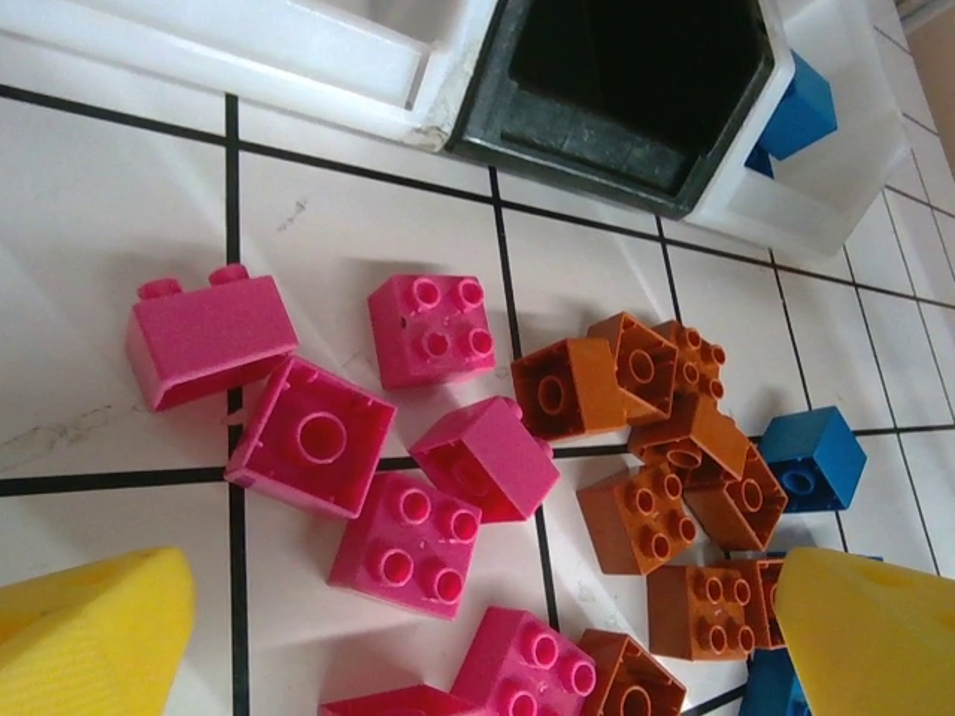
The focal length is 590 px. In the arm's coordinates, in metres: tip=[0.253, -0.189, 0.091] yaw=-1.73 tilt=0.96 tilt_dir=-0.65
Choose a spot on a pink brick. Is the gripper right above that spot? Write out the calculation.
Pink brick: at (412, 545)
Where the gripper would land: (308, 574)
Error right in the picture ≈ 0.021 m
Error up in the picture ≈ 0.008 m
Picture right, in the arm's axes = (cos(yaw), sin(yaw)) = (cos(-1.73), sin(-1.73)) = (-0.159, -0.987)
Picture up, in the arm's axes = (-sin(yaw), cos(yaw)) = (0.987, -0.159)
Move = error right * picture right + error up * picture up = 0.021 * (-0.159, -0.987) + 0.008 * (0.987, -0.159) = (0.005, -0.022) m
Goal = tip + move = (0.253, -0.189) + (0.005, -0.022) = (0.258, -0.211) m
Length of the move = sqrt(0.005^2 + (-0.022)^2) = 0.023 m
Lined up (within 0.02 m)? 0.023 >= 0.02, so no
